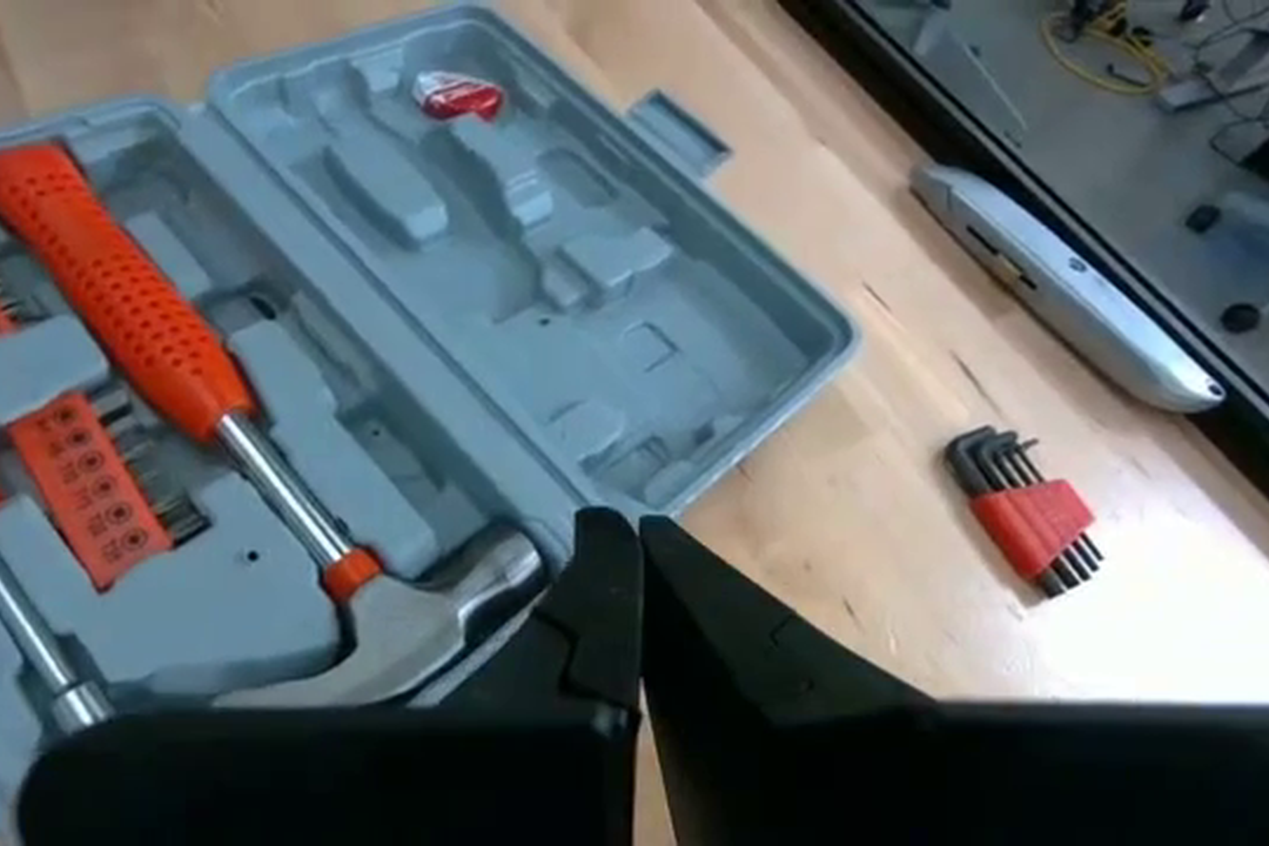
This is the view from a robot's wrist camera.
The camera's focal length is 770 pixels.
A grasp on the red handle located at (160,341) requires a jaw opening of about 0.9 inches.
In this photo, of the case and the red handle located at (160,341), the more distant one is the case.
